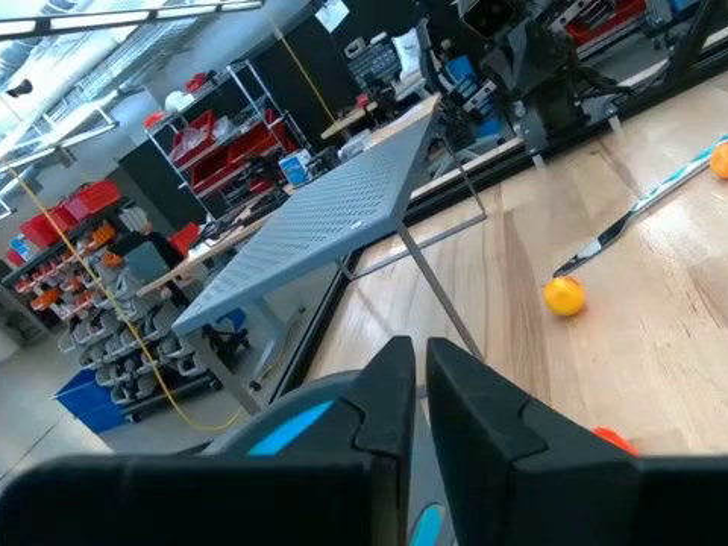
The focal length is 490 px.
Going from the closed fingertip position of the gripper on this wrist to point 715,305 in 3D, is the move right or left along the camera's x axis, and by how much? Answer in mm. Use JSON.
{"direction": "right", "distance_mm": 216}

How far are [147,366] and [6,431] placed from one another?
85.31 inches

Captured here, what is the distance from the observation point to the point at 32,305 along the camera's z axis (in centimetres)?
320.3

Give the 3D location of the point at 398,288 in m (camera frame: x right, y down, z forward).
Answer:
(0.043, 0.020, 0.620)

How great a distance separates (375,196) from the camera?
402 millimetres

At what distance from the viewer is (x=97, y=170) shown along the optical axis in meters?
5.112

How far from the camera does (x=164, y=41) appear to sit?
4.765 metres

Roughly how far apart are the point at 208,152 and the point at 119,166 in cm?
100.8

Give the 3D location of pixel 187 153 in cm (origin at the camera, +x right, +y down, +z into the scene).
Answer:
(-179.4, -120.9, 503.4)

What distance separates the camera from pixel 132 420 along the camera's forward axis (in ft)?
11.353

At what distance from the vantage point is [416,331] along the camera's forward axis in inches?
19.95

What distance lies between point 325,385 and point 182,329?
0.510 ft

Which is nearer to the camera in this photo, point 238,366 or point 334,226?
point 334,226

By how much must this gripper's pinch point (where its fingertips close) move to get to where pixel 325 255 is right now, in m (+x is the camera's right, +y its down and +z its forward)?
(-0.041, -0.033, 0.250)

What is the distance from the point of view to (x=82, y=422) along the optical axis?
3.603m

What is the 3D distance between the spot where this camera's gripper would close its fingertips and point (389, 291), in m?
0.523

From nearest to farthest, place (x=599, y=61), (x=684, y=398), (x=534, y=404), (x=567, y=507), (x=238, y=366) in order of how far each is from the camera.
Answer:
(x=567, y=507)
(x=534, y=404)
(x=684, y=398)
(x=238, y=366)
(x=599, y=61)

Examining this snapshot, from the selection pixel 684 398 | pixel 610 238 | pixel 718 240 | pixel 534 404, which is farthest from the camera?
pixel 610 238

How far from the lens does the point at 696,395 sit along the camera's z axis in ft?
0.878

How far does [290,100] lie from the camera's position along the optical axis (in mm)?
4714

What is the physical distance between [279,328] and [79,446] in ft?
5.722

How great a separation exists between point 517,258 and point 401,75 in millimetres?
3658

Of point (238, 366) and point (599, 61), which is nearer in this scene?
point (238, 366)

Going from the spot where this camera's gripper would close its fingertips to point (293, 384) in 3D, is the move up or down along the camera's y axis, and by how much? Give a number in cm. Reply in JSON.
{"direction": "down", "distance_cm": 10.4}

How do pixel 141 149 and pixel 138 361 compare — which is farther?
pixel 141 149

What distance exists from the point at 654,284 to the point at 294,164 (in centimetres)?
220.6

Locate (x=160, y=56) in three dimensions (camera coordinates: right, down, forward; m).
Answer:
(-2.002, -2.123, 4.863)
